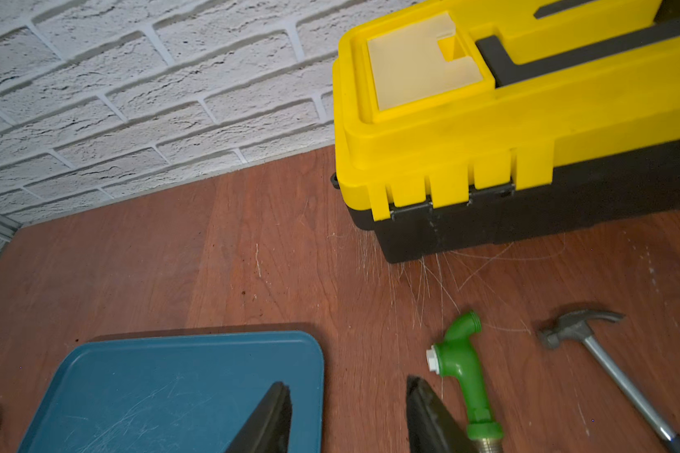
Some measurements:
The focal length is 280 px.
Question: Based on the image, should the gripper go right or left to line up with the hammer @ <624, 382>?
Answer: right

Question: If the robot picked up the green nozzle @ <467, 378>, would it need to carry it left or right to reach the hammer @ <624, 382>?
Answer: right

